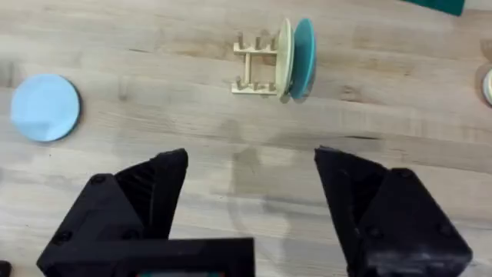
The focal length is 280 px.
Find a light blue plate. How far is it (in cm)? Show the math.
Location: (44, 108)
Edge pixels: (11, 107), (79, 107)
Size in pixels = 79 - 11 = 68 px
Real size ~ 11.8 cm
Distance from the camera = focal length * real size / size in pixels = 280 * 11.8 / 68 = 48.6 cm
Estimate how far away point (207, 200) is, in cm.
46.4
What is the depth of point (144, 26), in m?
0.483
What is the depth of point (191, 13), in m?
0.483
